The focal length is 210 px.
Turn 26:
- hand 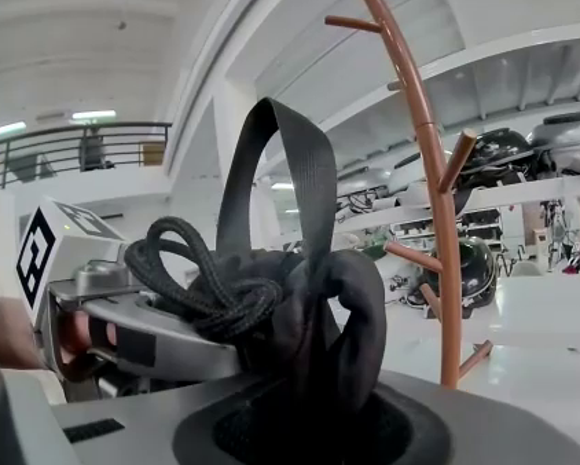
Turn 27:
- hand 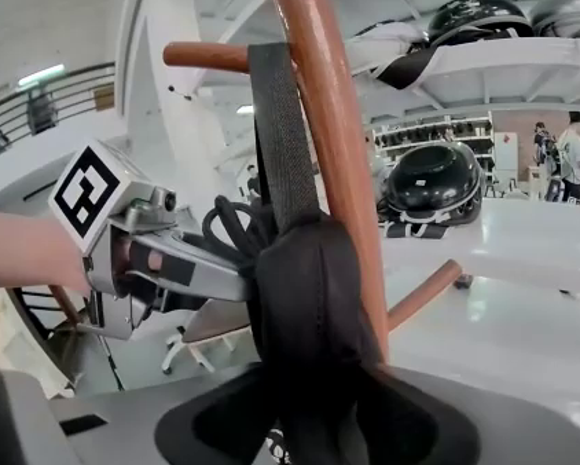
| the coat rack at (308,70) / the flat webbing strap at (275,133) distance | 0.04 meters |
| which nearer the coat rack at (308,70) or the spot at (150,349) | the coat rack at (308,70) |
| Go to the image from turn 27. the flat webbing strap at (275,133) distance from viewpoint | 0.11 meters |
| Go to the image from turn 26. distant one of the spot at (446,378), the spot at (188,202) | the spot at (188,202) |
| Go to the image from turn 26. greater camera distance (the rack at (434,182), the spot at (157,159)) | the spot at (157,159) |
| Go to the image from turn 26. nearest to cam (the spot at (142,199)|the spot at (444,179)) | the spot at (444,179) |
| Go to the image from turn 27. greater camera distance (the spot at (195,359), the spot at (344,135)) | the spot at (195,359) |
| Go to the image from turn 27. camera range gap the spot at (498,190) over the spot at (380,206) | 1.97 meters |
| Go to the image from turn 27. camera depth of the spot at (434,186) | 0.50 meters |
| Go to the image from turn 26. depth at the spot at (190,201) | 4.14 meters |
